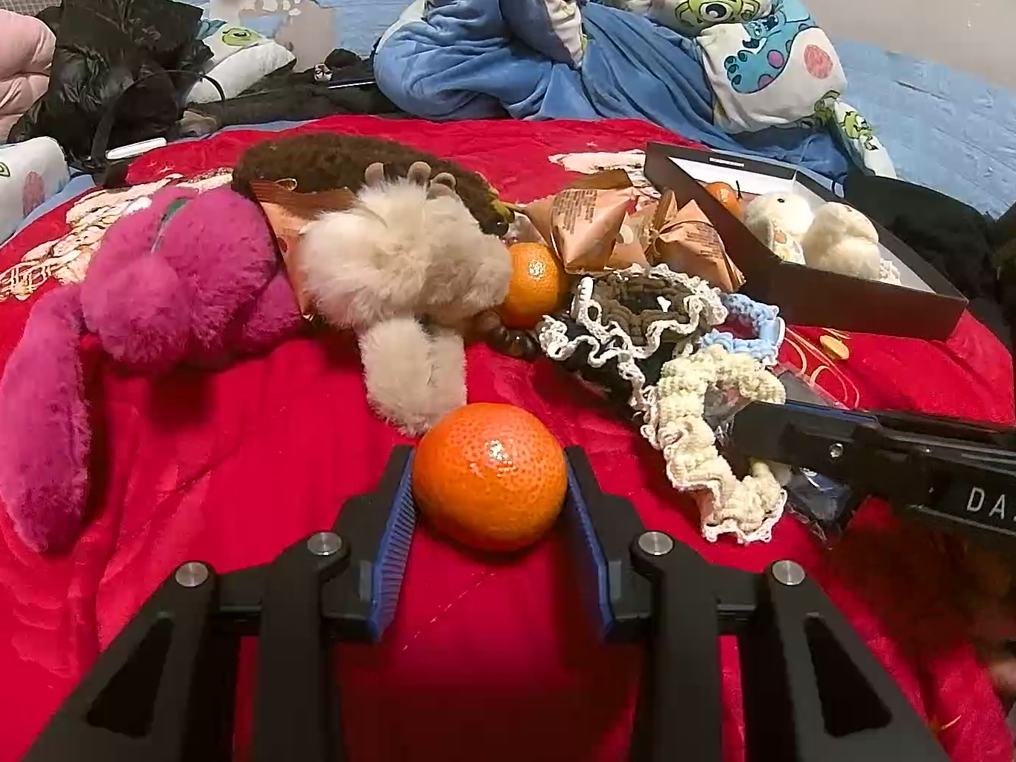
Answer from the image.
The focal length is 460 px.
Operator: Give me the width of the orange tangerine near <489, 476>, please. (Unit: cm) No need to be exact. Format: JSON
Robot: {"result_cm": 4}
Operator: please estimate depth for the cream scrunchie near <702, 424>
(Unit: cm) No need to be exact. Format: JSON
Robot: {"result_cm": 13}
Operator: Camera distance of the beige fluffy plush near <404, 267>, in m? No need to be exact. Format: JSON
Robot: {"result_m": 0.15}
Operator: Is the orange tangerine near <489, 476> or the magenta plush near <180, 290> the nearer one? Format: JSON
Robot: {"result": "orange tangerine"}
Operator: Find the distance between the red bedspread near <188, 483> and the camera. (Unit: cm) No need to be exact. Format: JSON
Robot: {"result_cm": 12}
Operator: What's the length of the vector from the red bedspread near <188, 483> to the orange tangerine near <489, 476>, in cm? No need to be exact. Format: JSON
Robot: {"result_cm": 10}
